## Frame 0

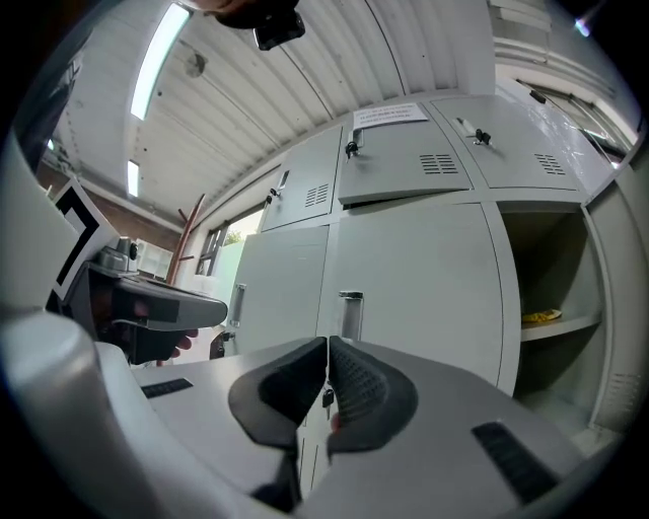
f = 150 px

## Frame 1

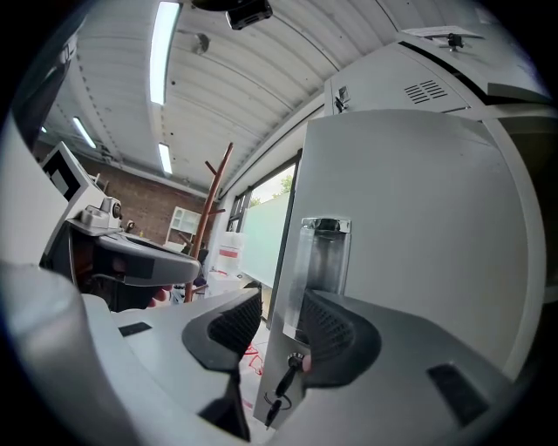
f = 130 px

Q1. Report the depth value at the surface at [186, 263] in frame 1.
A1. Approximately 11.0 centimeters.

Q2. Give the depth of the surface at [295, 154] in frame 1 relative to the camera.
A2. Approximately 186.6 centimeters.

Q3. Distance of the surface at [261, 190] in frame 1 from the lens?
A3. Approximately 270.9 centimeters.

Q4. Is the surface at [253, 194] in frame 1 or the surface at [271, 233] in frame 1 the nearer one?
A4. The surface at [271, 233] in frame 1.

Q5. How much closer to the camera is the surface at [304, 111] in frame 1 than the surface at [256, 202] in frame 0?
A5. 101.9 centimeters.

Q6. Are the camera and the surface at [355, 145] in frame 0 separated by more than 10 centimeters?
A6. Yes.

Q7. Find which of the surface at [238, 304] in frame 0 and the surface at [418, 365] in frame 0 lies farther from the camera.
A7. The surface at [238, 304] in frame 0.

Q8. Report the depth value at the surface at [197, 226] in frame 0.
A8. Approximately 333.6 centimeters.

